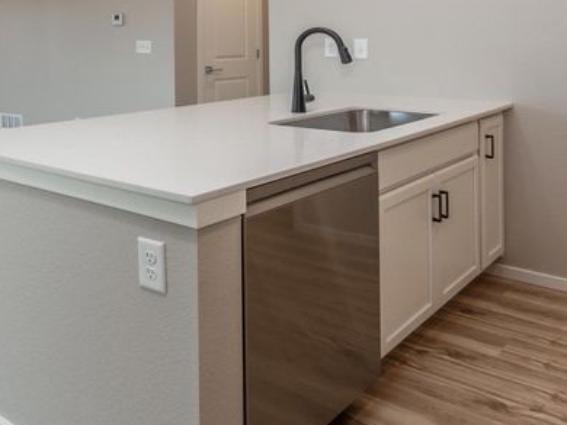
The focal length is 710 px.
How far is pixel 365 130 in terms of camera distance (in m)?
3.17

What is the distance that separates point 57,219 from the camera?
170cm

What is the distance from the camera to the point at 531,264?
3.40 metres

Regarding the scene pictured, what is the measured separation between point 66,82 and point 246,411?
18.1 feet

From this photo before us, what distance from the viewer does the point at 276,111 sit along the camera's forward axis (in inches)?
112

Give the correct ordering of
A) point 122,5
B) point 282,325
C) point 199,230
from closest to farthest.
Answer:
point 199,230
point 282,325
point 122,5

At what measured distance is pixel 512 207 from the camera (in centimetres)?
341

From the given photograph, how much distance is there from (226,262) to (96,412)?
1.77 feet

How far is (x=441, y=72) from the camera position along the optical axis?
3.48m

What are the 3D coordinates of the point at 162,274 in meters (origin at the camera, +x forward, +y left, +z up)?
(1.47, 0.25, -0.13)

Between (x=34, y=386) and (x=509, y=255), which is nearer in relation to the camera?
(x=34, y=386)

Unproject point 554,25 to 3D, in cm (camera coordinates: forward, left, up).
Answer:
(314, -116, 80)

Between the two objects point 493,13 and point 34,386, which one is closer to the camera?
point 34,386

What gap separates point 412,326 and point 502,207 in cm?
119

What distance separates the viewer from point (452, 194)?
2773 millimetres

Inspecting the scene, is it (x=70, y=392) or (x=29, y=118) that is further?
(x=29, y=118)

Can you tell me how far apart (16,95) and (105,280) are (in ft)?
20.0

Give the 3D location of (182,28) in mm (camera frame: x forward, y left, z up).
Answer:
(5633, 814, 1474)

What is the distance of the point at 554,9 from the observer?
10.3ft

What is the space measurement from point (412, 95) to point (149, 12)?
9.67ft

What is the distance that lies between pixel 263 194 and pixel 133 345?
0.44 metres

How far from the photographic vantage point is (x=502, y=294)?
10.7ft

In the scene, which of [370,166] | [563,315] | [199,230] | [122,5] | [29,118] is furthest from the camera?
[29,118]
